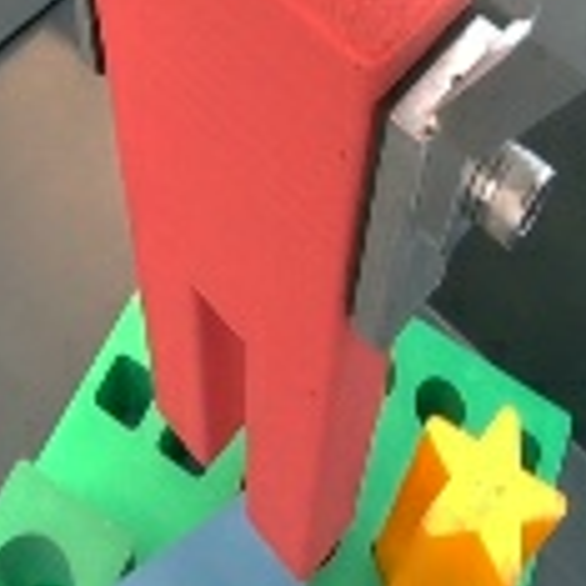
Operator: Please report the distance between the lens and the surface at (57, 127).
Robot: 53.4 cm
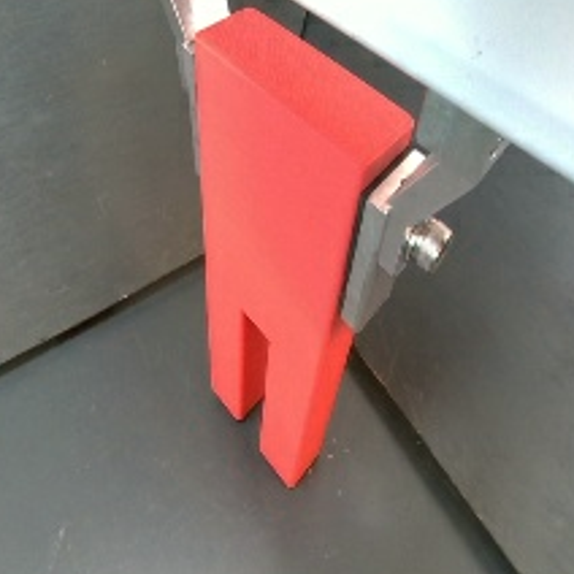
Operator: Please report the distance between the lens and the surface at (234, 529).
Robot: 20.5 cm
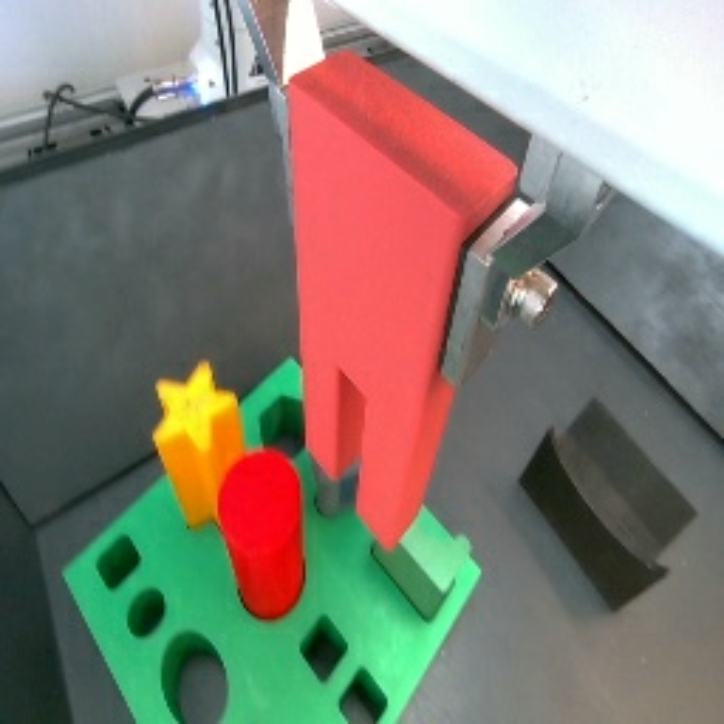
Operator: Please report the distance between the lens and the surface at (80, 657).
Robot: 34.9 cm
